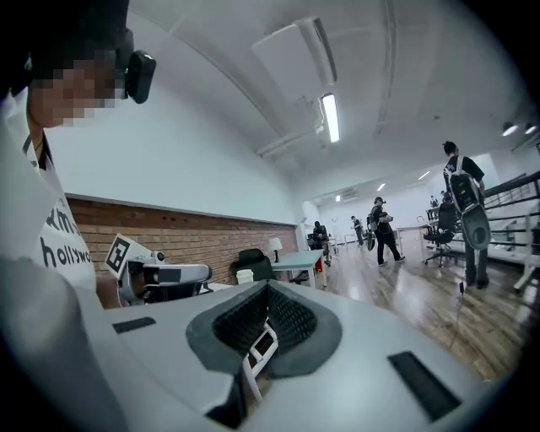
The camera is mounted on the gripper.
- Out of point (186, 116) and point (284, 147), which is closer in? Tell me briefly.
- Point (186, 116), by the look of it.
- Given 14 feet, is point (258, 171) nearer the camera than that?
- yes
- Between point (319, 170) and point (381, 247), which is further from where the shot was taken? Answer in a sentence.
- Point (319, 170) sits farther back.
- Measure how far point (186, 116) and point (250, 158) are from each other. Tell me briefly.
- approx 3.9 feet
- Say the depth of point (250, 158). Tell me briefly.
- Somewhere near 6.8 feet.
